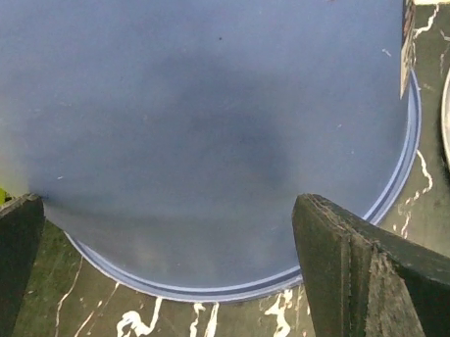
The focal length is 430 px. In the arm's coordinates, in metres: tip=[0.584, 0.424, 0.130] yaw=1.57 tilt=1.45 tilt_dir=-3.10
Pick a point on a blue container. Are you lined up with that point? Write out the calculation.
Blue container: pixel (151, 63)
Spot straight below the gripper: (167, 202)
Offset right in the image ≈ 0.021 m (measured parallel to the ground, though from here the point appears left of the landing spot)
Offset up in the image ≈ 0.002 m
Image right, in the arm's axes = (cos(yaw), sin(yaw)) = (cos(1.57), sin(1.57)) = (0.001, 1.000)
Image up, in the arm's axes = (-sin(yaw), cos(yaw)) = (-1.000, 0.001)
Move = offset right · image right + offset up · image up = 0.021 · (0.001, 1.000) + 0.002 · (-1.000, 0.001) = (-0.002, 0.021) m
New position = tip + move = (0.584, 0.424) + (-0.002, 0.021) = (0.582, 0.445) m
Distance to move = √((-0.002)² + 0.021²) = 0.021 m
Lined up (within 0.02 m)? 0.021 ≥ 0.02, so no
